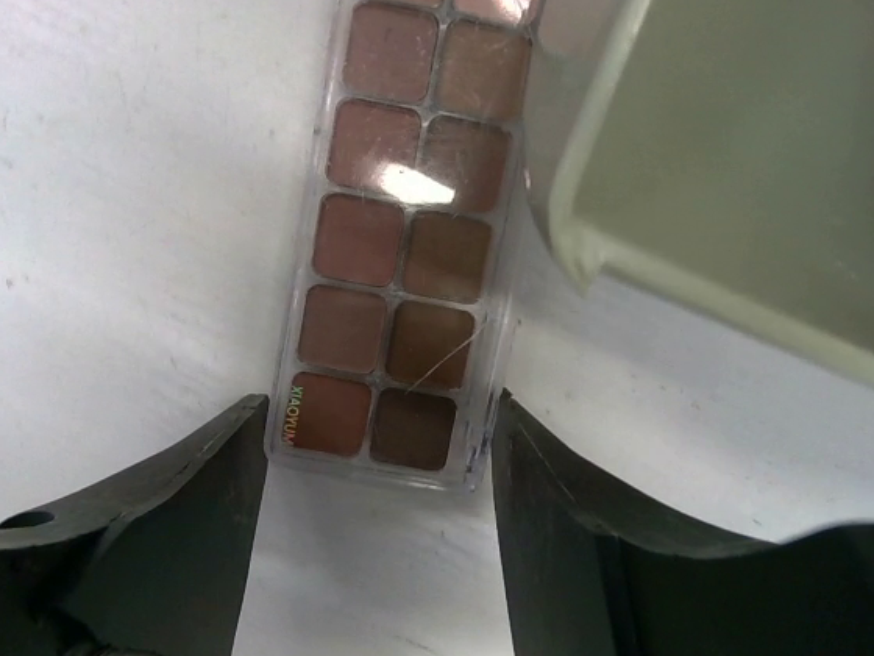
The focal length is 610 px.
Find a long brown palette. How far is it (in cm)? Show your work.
Location: (398, 274)
Opposite edges: (307, 194), (505, 227)
Size in pixels = √((505 - 307)² + (227 - 194)²) = 201 px
Physical size ≈ 4.8 cm
Depth = focal length × physical size / size in pixels = 610 × 4.8 / 201 = 14.6 cm
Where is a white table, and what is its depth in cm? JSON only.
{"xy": [64, 196], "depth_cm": 14.2}
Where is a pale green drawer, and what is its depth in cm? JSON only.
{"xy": [749, 149], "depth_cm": 15.1}
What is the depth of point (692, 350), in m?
0.159
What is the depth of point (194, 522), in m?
0.094
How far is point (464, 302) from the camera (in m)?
0.148
